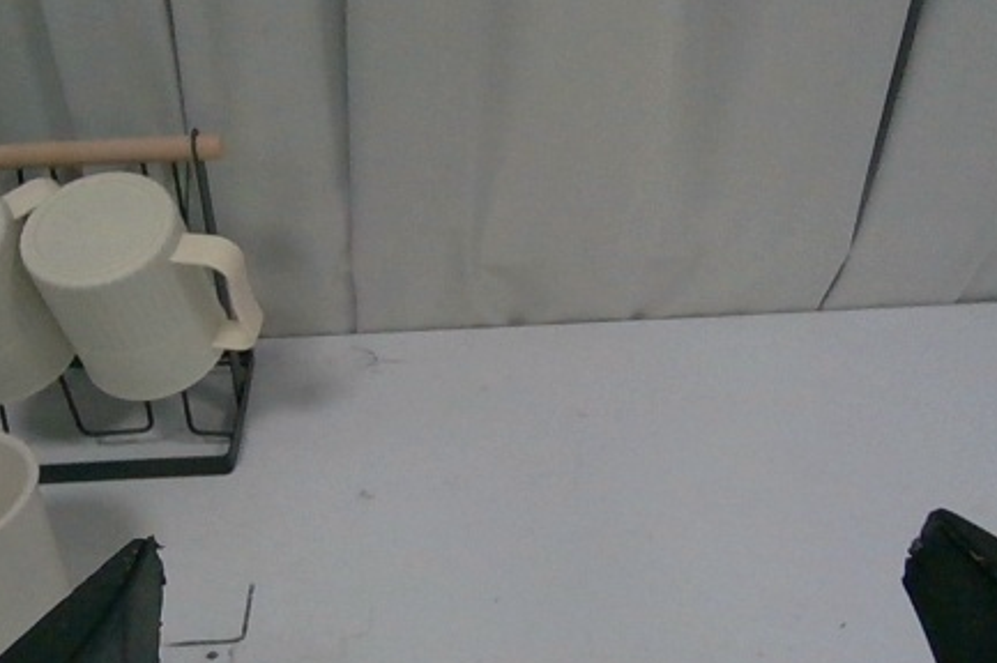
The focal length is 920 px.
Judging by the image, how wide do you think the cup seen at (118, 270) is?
86 millimeters.
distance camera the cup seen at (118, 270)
416 millimeters.
